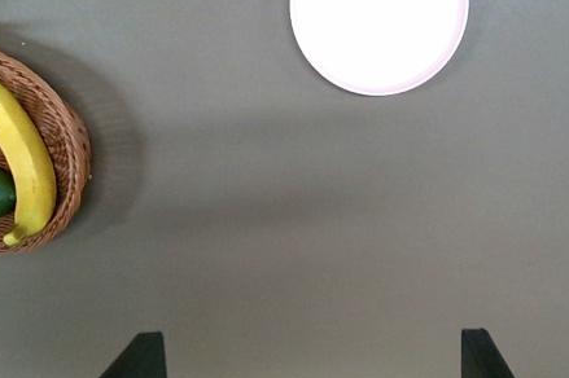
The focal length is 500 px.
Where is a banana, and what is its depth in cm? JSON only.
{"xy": [20, 140], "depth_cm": 58.2}
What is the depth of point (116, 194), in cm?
64.8
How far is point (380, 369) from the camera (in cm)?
68.5
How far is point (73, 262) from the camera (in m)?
0.67
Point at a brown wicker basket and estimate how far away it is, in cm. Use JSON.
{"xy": [60, 124], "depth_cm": 55.5}
